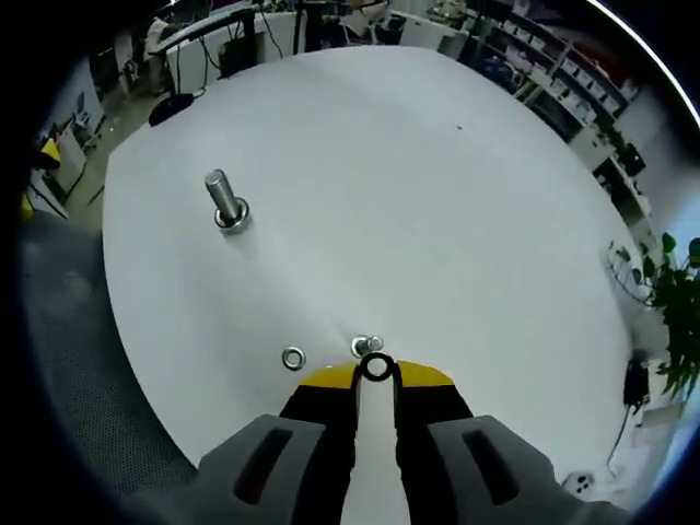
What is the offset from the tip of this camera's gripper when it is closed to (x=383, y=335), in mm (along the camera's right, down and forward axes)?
(3, 7, 62)

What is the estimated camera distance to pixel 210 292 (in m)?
0.17

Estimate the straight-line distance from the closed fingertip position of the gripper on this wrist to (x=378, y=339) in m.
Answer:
0.06

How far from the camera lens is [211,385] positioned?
143 mm

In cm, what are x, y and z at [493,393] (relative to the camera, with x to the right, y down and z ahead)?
(13.0, 13.4, 18.2)

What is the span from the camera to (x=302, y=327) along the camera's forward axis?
180 mm

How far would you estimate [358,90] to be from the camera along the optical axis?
0.35m

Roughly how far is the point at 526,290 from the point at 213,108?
569 mm

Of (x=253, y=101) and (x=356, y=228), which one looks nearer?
(x=356, y=228)

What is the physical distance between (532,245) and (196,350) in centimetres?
41.6

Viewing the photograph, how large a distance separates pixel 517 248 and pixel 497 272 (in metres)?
0.06

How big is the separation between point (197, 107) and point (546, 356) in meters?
0.70

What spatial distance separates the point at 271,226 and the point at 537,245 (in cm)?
34.9

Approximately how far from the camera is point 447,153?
0.31 m

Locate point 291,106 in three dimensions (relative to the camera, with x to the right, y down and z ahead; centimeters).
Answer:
(-12.0, -25.0, 29.7)

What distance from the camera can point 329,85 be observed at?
343 mm

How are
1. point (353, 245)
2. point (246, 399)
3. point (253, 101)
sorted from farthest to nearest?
1. point (253, 101)
2. point (353, 245)
3. point (246, 399)

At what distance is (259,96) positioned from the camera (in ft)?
0.99

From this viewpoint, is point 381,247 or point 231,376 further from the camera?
point 381,247

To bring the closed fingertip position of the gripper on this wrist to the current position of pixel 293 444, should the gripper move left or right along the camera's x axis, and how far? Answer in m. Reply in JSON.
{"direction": "left", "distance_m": 0.031}

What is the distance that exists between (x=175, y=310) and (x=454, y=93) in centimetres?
67.3

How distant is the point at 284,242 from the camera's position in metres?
0.21

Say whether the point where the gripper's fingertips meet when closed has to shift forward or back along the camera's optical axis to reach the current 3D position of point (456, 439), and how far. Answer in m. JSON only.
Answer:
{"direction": "back", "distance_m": 0.082}

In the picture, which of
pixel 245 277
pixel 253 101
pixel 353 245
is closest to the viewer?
pixel 245 277

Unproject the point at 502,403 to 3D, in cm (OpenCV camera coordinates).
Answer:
(14.4, 14.9, 17.9)

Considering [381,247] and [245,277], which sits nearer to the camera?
[245,277]

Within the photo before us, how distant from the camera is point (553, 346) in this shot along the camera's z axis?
215 millimetres
